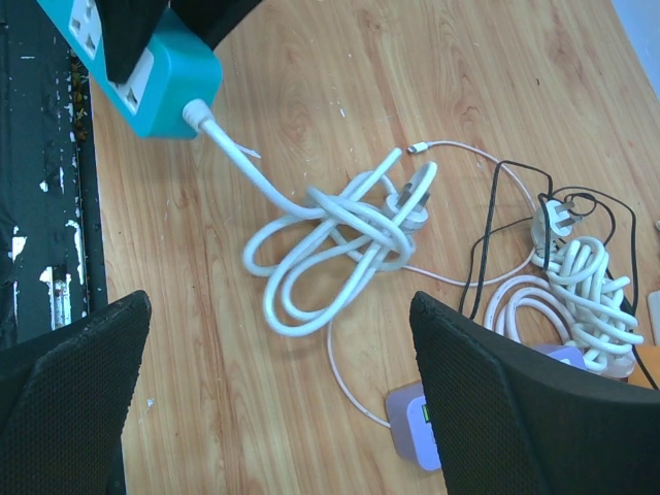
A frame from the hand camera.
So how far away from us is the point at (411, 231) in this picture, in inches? 14.4 inches.
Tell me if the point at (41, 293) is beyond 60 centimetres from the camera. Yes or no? No.
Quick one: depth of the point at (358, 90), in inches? 16.7 inches.
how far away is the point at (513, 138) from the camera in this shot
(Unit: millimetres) 488 millimetres.
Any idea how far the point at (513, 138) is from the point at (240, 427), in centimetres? 39.9 centimetres.
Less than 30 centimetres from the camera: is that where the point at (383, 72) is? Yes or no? No.
